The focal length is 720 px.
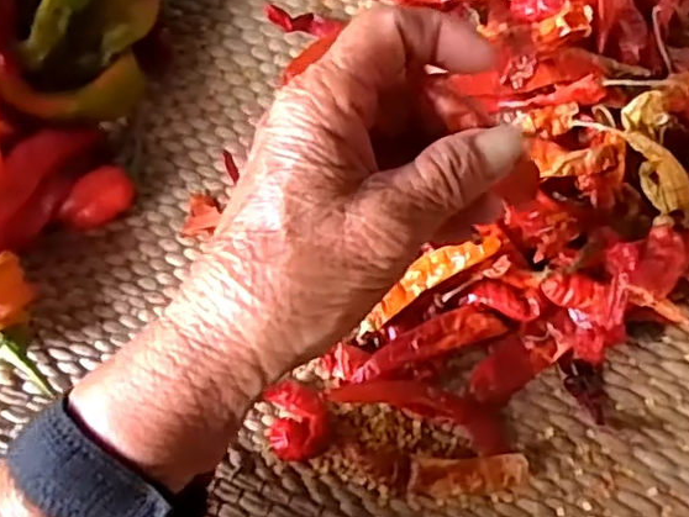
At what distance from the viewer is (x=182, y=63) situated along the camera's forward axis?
1.293 ft

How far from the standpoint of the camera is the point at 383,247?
0.669ft

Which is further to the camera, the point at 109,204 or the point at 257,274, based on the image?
the point at 109,204

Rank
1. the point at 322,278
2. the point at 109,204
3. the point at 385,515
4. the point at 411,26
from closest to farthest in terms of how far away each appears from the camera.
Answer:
the point at 322,278
the point at 411,26
the point at 385,515
the point at 109,204

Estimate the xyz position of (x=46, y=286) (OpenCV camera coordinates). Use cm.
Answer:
(-14.3, 1.4, 35.7)

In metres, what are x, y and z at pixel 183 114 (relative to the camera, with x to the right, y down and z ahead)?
(-0.084, -0.076, 0.387)

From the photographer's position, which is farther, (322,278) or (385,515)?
(385,515)

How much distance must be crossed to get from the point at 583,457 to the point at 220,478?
162mm

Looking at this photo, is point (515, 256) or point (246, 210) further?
point (515, 256)

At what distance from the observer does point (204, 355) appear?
0.20 metres

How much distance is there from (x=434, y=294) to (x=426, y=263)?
0.055 ft

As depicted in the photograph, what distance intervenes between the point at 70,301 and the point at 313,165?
203mm

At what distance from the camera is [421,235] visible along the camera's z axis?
0.21 m

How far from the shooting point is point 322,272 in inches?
7.82

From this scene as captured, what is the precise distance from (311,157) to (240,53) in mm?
213

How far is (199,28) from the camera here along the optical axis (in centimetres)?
40.0

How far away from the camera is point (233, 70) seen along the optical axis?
1.286ft

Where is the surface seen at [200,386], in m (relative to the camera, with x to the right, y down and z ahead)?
(-0.039, 0.035, 0.199)

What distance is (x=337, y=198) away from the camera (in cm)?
20.4

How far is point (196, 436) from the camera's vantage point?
20.7 cm

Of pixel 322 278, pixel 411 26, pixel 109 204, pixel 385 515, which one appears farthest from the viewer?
pixel 109 204

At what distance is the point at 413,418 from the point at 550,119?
0.16m

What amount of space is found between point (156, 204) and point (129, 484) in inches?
7.92
